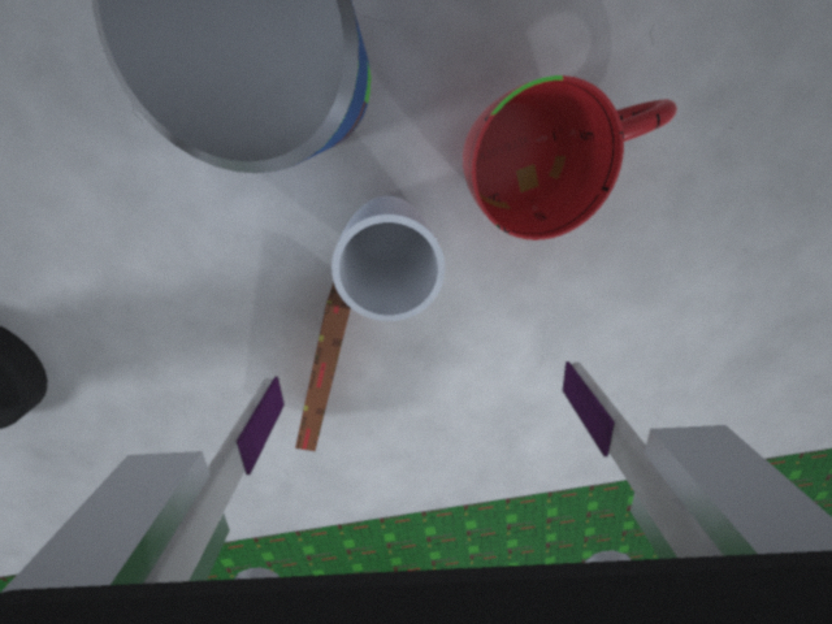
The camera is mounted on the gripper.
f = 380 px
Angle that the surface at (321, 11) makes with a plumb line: 90°
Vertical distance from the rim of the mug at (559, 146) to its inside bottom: 5.9 cm
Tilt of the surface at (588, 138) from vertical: 6°
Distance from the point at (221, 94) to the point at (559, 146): 18.5 cm
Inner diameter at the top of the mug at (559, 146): 6.8 cm
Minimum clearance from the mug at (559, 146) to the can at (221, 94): 5.3 cm
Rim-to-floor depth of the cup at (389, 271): 7.0 cm
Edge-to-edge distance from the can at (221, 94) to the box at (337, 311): 8.1 cm
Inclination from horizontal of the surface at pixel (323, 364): 0°
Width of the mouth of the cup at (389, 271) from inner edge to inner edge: 4.6 cm
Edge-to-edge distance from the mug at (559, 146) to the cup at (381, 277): 2.6 cm
